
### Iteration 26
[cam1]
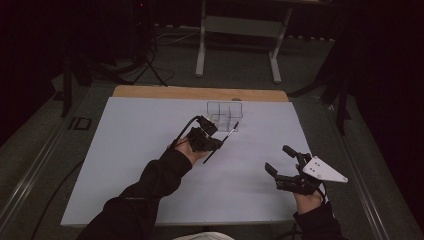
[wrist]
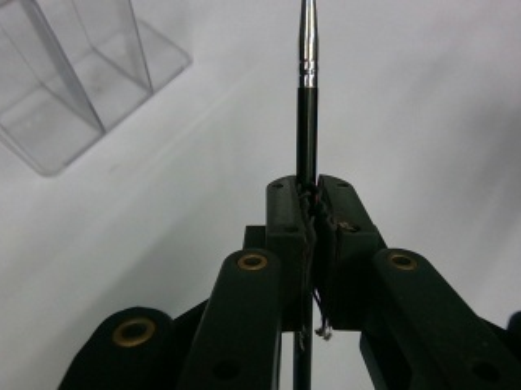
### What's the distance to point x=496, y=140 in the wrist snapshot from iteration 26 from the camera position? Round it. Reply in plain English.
Along the camera's viewing axis, point x=496, y=140 in the wrist snapshot from iteration 26 is 10 inches out.


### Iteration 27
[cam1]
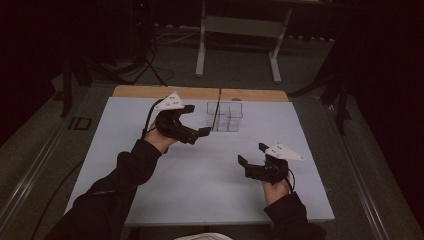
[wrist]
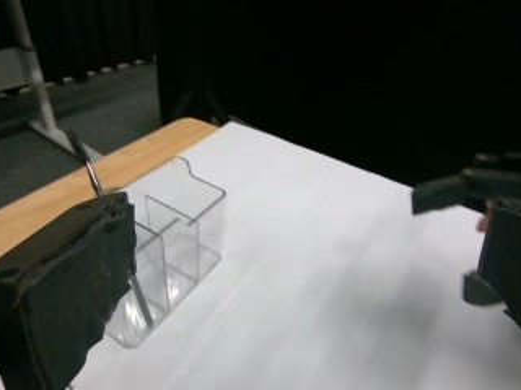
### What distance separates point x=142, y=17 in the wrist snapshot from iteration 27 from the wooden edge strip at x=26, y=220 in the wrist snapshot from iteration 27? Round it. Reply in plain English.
The actual distance between point x=142, y=17 in the wrist snapshot from iteration 27 and the wooden edge strip at x=26, y=220 in the wrist snapshot from iteration 27 is close to 93 inches.

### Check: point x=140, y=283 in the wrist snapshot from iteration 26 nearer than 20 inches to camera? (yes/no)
yes

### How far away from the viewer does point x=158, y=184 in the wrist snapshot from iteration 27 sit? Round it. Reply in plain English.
Point x=158, y=184 in the wrist snapshot from iteration 27 is at a depth of 13 inches.

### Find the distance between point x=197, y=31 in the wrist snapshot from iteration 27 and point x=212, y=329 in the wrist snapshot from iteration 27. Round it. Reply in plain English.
The straight-line distance between point x=197, y=31 in the wrist snapshot from iteration 27 and point x=212, y=329 in the wrist snapshot from iteration 27 is 50 inches.

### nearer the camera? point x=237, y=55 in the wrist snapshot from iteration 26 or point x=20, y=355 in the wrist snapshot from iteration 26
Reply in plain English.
Between point x=237, y=55 in the wrist snapshot from iteration 26 and point x=20, y=355 in the wrist snapshot from iteration 26, the one more in the foreground is point x=20, y=355 in the wrist snapshot from iteration 26.

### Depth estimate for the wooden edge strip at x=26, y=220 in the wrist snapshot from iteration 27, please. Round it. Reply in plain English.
The range from the camera to the wooden edge strip at x=26, y=220 in the wrist snapshot from iteration 27 is 16 inches.

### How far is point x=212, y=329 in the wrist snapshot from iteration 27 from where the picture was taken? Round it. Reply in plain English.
The camera is separated from point x=212, y=329 in the wrist snapshot from iteration 27 by 12 inches.

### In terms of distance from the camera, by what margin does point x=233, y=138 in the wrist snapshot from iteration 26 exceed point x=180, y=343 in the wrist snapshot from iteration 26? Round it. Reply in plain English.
The extra depth of point x=233, y=138 in the wrist snapshot from iteration 26 over point x=180, y=343 in the wrist snapshot from iteration 26 is 7 inches.

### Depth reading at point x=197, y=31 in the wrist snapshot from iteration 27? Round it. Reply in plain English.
The distance from the camera to point x=197, y=31 in the wrist snapshot from iteration 27 is 53 inches.

